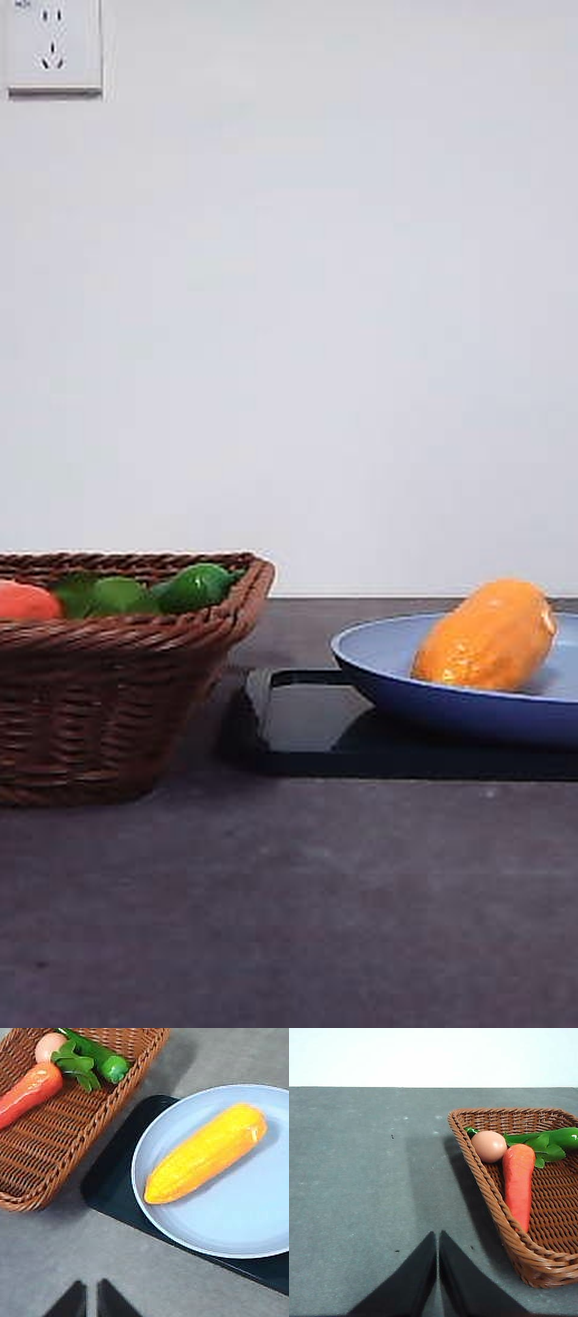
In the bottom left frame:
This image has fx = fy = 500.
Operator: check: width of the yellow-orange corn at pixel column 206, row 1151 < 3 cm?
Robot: no
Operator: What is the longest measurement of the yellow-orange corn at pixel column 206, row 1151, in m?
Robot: about 0.136 m
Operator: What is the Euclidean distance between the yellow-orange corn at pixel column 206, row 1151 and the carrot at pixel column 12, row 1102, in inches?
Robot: about 9.1 in
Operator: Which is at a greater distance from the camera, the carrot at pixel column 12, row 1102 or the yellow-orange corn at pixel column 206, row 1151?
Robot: the carrot
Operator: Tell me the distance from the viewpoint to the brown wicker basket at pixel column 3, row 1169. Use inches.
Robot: about 21.9 in
